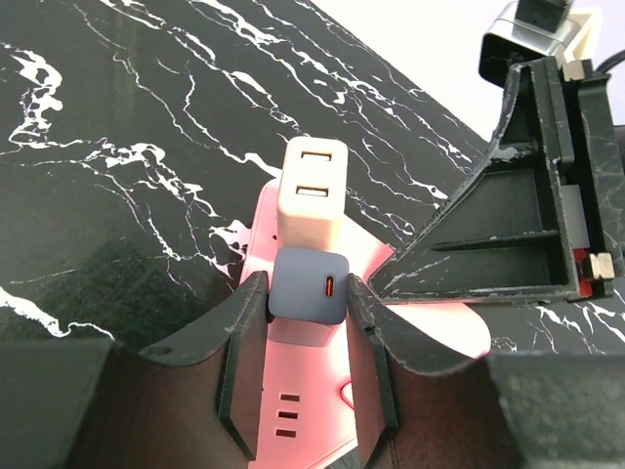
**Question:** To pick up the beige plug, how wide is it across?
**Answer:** 2.5 cm

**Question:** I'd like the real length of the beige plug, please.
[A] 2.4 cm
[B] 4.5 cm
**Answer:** B

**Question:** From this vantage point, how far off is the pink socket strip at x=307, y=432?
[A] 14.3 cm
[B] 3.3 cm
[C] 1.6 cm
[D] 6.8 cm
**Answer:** A

